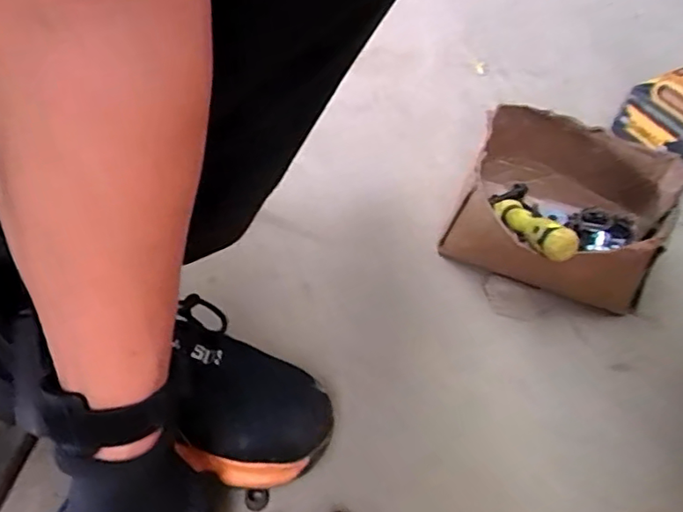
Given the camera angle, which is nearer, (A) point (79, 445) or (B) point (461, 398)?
(A) point (79, 445)

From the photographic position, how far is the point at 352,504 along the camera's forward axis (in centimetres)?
43.2

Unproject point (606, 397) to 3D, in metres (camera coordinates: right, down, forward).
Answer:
(0.215, 0.115, 0.467)

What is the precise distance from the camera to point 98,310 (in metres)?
0.25

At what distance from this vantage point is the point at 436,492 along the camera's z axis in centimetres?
44.0

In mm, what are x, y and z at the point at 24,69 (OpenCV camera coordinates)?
(-109, -64, 197)

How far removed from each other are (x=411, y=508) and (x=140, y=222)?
316 millimetres

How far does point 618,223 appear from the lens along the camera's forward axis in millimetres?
605

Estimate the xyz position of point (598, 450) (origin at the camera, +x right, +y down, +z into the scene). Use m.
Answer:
(0.200, 0.152, 0.448)

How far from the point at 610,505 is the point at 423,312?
0.21 metres

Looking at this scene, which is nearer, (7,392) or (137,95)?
(137,95)

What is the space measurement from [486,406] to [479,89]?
0.47m

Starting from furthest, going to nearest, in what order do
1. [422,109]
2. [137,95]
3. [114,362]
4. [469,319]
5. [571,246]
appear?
1. [422,109]
2. [469,319]
3. [571,246]
4. [114,362]
5. [137,95]

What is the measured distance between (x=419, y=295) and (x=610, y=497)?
0.23 metres

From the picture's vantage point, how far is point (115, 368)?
0.26 m

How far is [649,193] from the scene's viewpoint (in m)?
0.56

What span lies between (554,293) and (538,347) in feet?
0.21

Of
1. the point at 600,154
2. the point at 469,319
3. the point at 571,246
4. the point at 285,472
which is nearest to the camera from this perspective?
the point at 285,472

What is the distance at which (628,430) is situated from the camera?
0.46 m

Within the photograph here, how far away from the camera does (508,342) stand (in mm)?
510

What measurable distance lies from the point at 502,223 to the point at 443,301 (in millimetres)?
92

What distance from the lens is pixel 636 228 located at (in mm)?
588

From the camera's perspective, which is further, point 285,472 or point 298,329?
point 298,329
